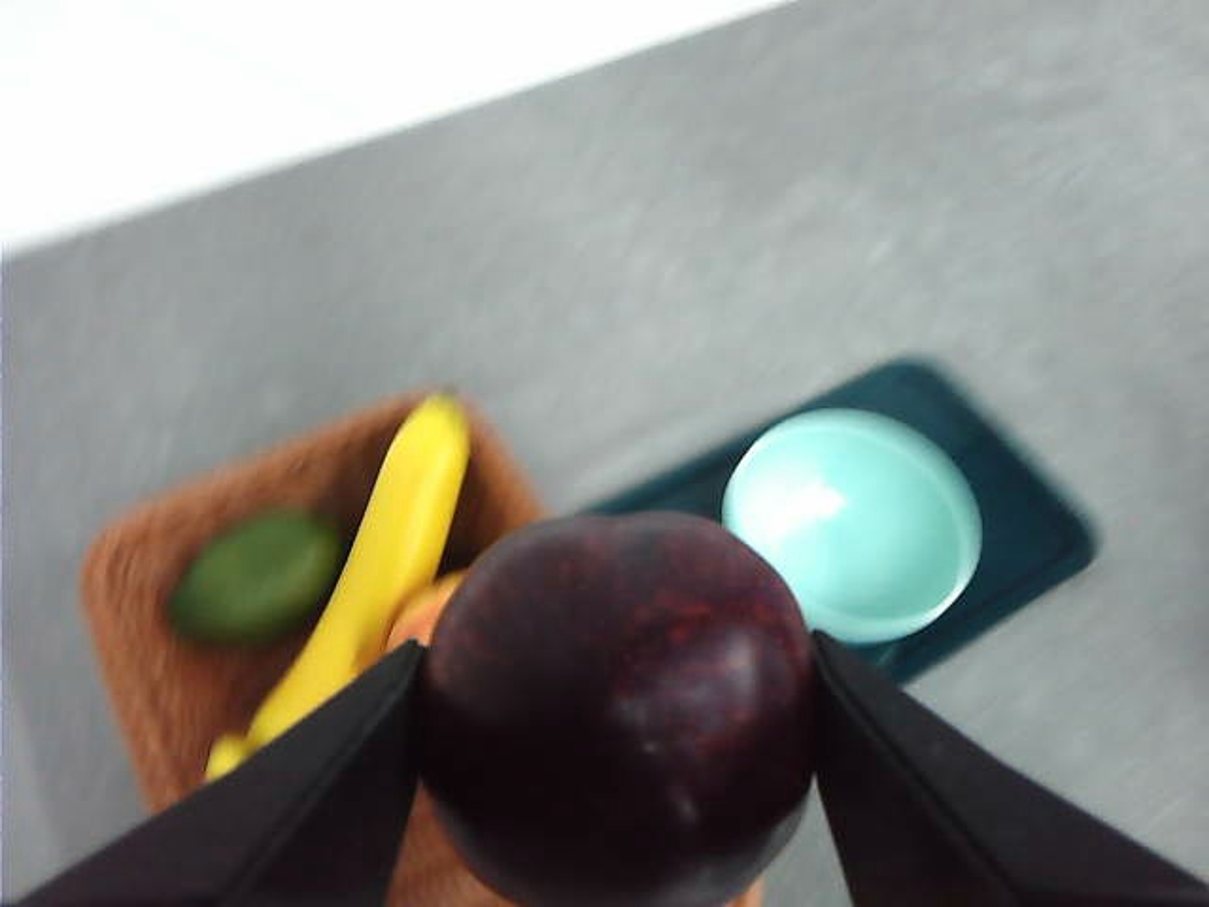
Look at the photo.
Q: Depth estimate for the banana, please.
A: Around 15.4 inches.
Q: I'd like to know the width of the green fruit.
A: Approximately 2.2 inches.
